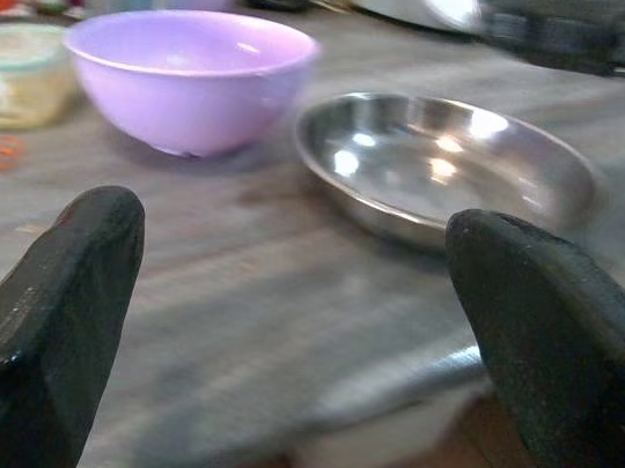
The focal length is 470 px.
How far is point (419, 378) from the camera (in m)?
0.157
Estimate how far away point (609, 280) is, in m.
0.068
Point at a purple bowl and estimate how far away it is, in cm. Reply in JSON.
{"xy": [193, 83], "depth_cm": 21.3}
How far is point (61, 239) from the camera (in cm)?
7.4
